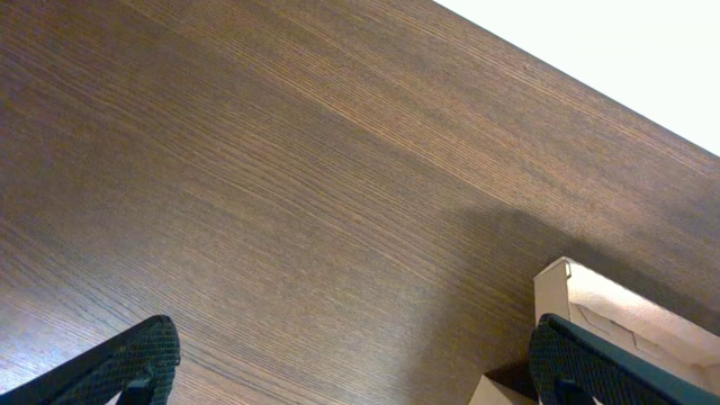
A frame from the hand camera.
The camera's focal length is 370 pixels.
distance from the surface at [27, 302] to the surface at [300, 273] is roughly 9.7 in
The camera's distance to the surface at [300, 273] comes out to 13.7 in.
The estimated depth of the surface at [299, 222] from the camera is 13.8 in.
